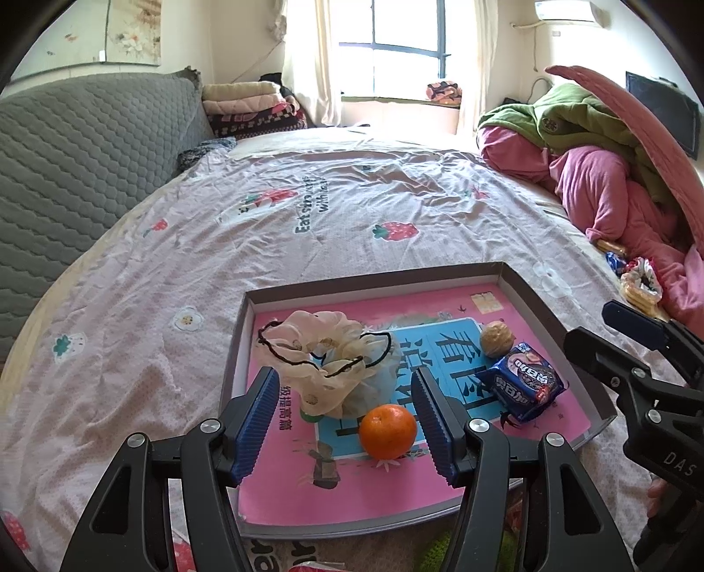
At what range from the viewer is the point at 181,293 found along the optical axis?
29.7cm

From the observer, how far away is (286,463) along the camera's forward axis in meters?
0.165

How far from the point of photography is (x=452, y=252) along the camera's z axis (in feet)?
1.222

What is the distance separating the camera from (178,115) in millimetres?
902

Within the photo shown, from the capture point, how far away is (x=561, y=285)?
1.011 feet

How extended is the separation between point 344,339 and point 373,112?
2833 millimetres

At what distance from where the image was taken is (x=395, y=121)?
7.625 feet

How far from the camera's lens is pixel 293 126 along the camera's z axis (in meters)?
1.515

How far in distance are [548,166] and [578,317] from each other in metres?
0.655

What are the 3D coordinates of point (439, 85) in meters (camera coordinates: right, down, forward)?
(0.941, -2.230, 2.021)

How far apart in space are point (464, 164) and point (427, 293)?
616 mm

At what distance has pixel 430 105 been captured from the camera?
220.6 centimetres

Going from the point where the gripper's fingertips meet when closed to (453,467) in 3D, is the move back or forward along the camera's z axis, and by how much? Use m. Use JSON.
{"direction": "back", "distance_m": 0.067}

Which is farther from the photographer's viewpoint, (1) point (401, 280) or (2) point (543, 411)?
(1) point (401, 280)

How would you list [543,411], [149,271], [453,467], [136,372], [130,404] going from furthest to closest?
1. [149,271]
2. [136,372]
3. [130,404]
4. [543,411]
5. [453,467]

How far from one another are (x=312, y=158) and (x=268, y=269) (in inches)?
21.17

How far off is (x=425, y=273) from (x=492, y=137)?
0.820 m

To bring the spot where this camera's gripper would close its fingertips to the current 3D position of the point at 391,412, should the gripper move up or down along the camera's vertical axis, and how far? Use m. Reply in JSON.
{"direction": "down", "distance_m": 0.037}

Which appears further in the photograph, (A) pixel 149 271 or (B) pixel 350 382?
(A) pixel 149 271

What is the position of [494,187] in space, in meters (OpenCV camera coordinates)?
(0.368, -0.288, 0.567)

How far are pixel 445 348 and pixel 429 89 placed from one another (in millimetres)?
2944

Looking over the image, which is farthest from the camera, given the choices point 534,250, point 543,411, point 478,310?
point 534,250

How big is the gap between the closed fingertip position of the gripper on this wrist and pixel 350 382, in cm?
4.7

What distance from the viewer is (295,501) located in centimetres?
14.3

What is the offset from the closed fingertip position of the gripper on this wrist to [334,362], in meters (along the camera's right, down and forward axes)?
(-0.009, 0.007, 0.053)

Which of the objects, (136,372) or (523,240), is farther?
(523,240)

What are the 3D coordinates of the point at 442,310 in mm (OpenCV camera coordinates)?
(100, 9, 276)
